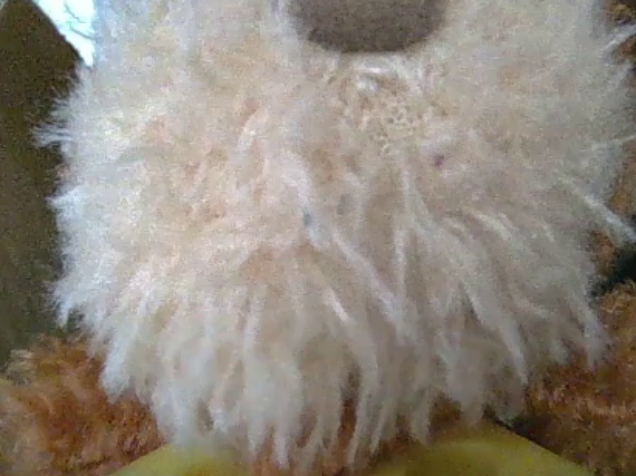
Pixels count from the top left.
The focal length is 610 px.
Query: The spot at pixel (214, 65) closer than 1 in to the lens? Yes or no?
Result: No.
Query: How far apart are the spot at pixel (214, 65) and the spot at pixel (568, 201) in real space, point to point? Reply in plain English.
Result: Approximately 1.6 in.
Query: i need the depth for the spot at pixel (294, 48)
Reply in plain English.
Result: The camera is 2.4 in from the spot at pixel (294, 48).
Query: Please compute the straight-line distance between the spot at pixel (362, 334) and the spot at pixel (465, 146). Reply in plain English.
Result: About 0.9 in apart.
Query: Can you measure the spot at pixel (243, 447) to the spot at pixel (294, 48)? Reply in plain English.
Result: Roughly 1.6 in in a straight line.
Query: depth of the spot at pixel (367, 173)
Reply in plain English.
Result: Estimated at 2.4 in.
